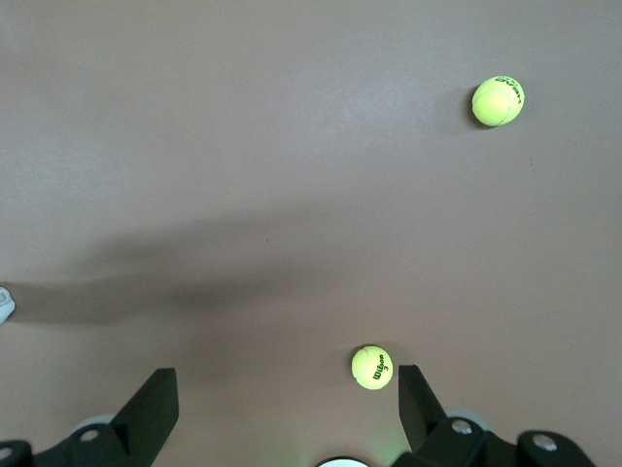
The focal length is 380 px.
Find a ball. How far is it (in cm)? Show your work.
Pixel: (498, 101)
Edge pixels: (487, 80), (508, 121)
Apparent size = √((508 − 487)² + (121 − 80)²) = 46 px
Actual size ≈ 6.5 cm
Distance = focal length × actual size ÷ apparent size = 380 × 6.5 ÷ 46 = 53.7 cm
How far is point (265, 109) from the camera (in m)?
0.576
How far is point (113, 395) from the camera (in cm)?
69.2
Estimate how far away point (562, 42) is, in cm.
54.3
